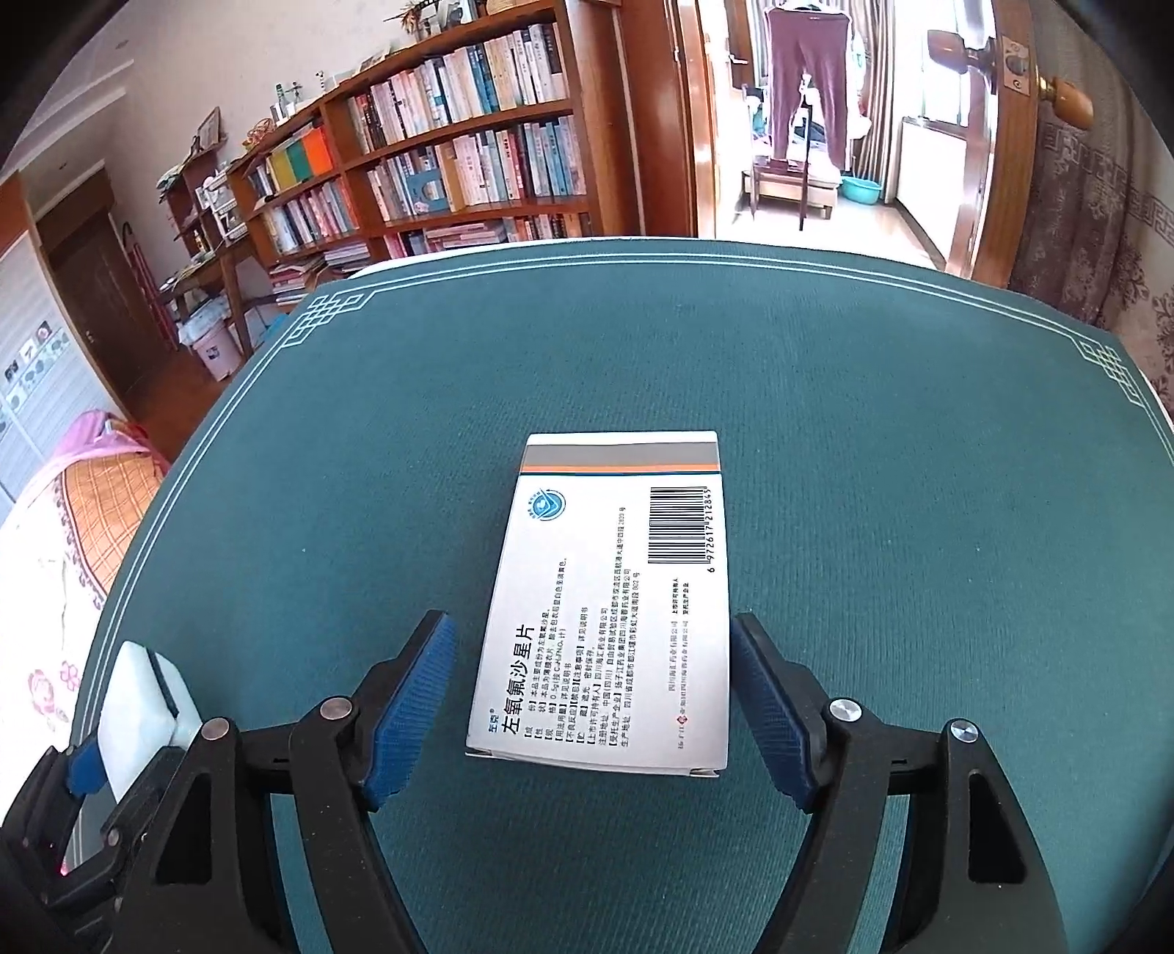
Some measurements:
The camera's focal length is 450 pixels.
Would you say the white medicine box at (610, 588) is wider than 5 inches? no
